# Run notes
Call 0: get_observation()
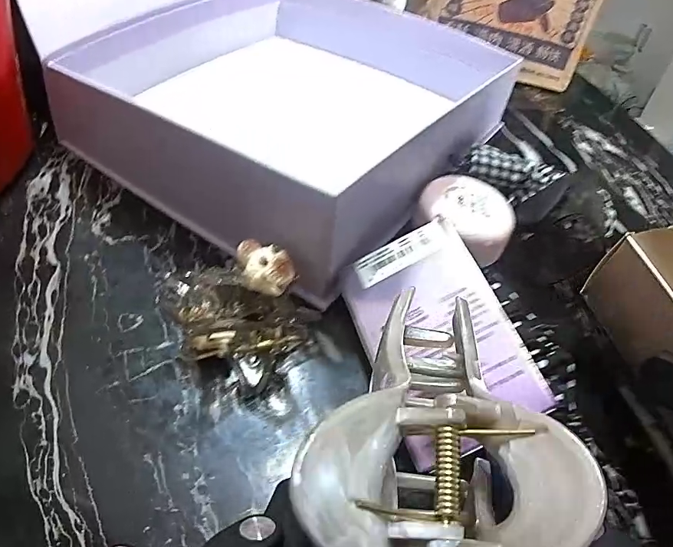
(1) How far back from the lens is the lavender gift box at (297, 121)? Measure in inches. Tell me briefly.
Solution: Around 11.5 inches.
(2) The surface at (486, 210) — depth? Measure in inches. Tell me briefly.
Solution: The camera is 8.7 inches from the surface at (486, 210).
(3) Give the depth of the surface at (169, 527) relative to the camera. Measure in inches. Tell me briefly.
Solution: That's 5.3 inches.
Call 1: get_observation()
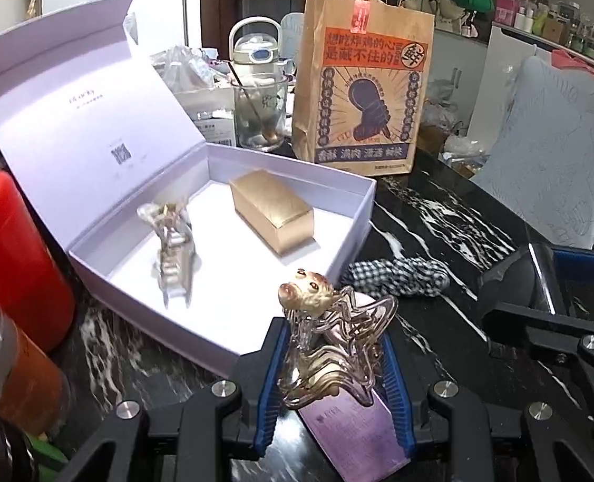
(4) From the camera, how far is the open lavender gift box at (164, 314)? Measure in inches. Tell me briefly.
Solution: It's roughly 8.0 inches from the lens.
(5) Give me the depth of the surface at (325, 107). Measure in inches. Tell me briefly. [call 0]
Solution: Roughly 12.2 inches.
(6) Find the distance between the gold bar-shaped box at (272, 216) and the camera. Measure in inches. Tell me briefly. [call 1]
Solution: Close to 12.0 inches.
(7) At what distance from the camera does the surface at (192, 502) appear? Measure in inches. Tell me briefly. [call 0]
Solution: 5.6 inches, roughly.
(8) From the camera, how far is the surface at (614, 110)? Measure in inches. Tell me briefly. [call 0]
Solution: About 16.1 inches.
